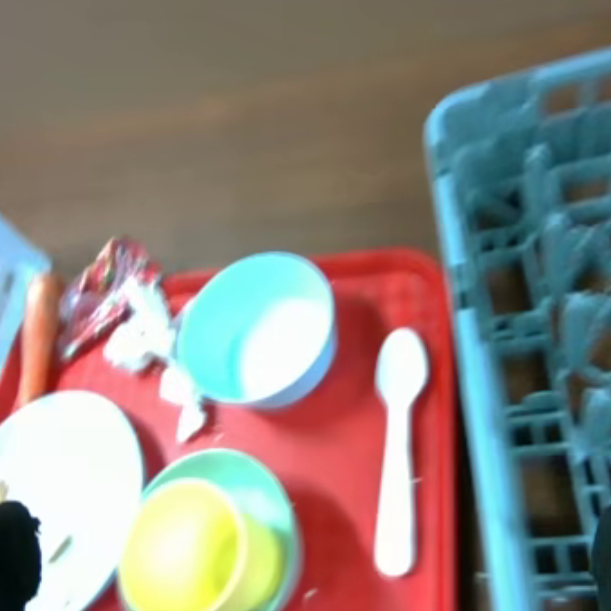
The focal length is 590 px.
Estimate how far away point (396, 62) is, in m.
0.575
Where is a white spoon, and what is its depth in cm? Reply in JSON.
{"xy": [402, 364], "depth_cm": 40.7}
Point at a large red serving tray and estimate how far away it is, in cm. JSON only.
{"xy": [317, 441], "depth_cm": 41.1}
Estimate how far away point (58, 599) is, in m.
0.414
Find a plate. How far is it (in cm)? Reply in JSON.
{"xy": [60, 452], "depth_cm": 47.5}
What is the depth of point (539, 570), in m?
0.320
